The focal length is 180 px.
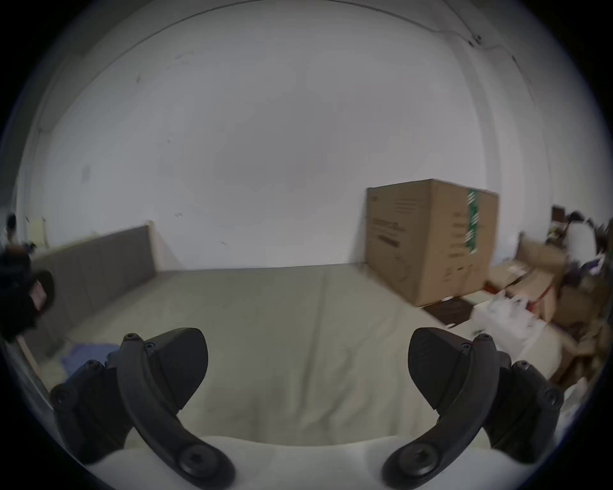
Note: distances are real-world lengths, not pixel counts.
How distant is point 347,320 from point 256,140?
1070mm

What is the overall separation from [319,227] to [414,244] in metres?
0.618

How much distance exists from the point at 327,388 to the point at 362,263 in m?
0.864

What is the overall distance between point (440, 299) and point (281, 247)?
918 millimetres

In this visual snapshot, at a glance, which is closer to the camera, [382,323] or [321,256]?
[382,323]

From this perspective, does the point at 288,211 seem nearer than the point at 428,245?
No

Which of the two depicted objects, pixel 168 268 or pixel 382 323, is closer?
pixel 382 323

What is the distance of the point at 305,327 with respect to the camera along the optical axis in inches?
21.31

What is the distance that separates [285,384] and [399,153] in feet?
4.504

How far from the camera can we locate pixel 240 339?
1.586 feet

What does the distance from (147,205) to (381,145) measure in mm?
1673

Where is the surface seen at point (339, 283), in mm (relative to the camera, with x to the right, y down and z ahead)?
(161, 181, 849)

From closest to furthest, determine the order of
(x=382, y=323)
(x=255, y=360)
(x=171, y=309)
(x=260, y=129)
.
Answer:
1. (x=255, y=360)
2. (x=382, y=323)
3. (x=171, y=309)
4. (x=260, y=129)

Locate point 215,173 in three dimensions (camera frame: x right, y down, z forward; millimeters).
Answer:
(-567, -446, 979)

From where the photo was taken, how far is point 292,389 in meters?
0.317

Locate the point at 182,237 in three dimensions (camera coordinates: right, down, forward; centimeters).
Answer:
(-83.5, -5.1, 103.6)

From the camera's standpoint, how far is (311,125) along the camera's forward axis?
3.161 ft

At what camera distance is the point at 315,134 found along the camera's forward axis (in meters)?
0.982

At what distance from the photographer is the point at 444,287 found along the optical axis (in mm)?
614

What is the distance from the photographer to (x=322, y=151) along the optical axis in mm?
1014

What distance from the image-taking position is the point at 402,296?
0.670m

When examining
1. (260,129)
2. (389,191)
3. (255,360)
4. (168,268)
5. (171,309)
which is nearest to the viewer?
(255,360)

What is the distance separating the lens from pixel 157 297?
2.356ft
